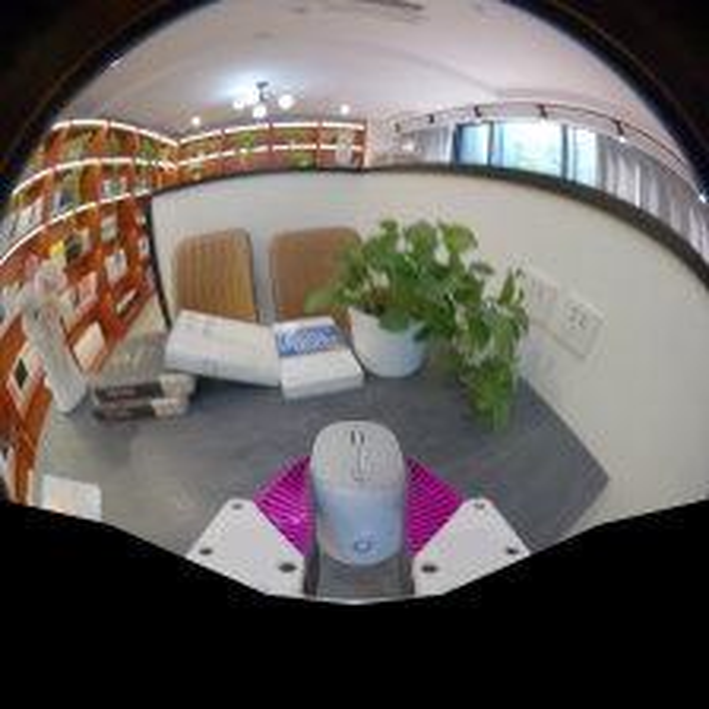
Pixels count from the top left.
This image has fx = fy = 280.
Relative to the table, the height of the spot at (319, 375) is 3.0 cm.
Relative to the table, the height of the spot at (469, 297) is 19.0 cm.
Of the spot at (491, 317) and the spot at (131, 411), the spot at (131, 411) is lower.
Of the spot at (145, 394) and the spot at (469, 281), the spot at (145, 394) is lower.
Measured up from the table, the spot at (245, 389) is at 0.0 cm.
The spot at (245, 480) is 0.0 cm above the table.
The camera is 33.3 cm above the table.
